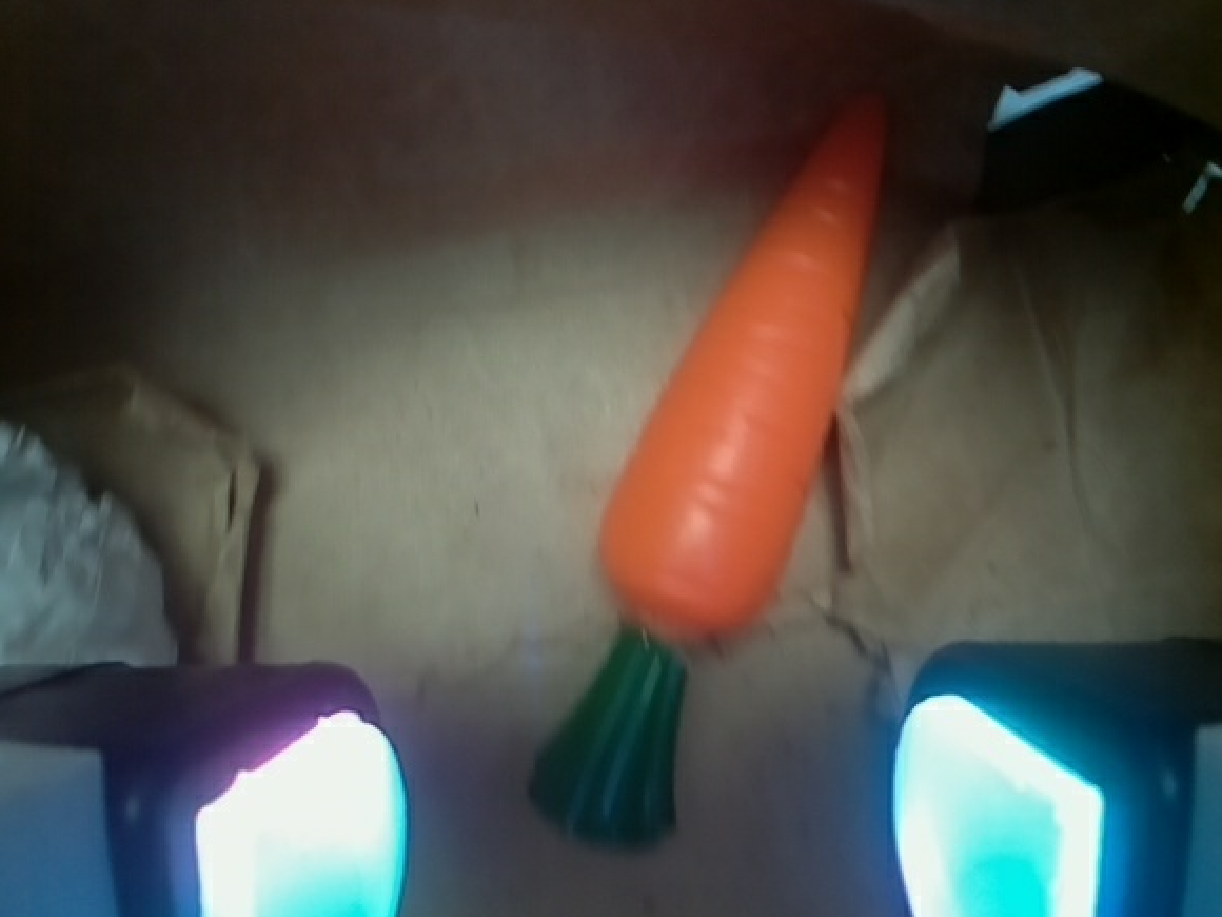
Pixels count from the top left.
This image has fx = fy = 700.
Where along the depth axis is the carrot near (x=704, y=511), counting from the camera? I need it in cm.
10.0 cm
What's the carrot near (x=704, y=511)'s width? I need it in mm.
24 mm
